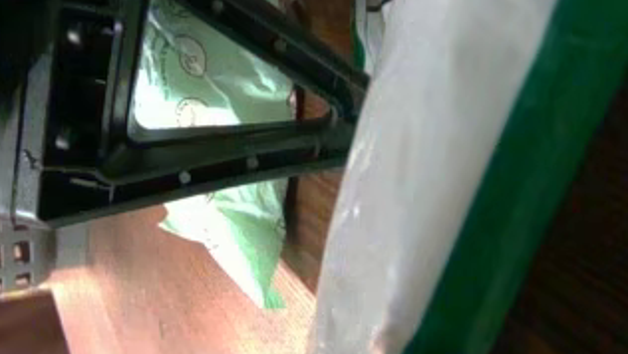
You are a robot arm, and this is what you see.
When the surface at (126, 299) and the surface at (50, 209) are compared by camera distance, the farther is the surface at (126, 299).
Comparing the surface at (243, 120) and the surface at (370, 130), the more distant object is the surface at (243, 120).
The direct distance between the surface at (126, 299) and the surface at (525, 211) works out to 40.9 centimeters.
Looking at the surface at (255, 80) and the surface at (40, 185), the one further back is the surface at (255, 80).
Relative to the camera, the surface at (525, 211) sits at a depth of 6.5 centimeters.
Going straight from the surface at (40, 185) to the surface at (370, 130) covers 8.0 centimeters.
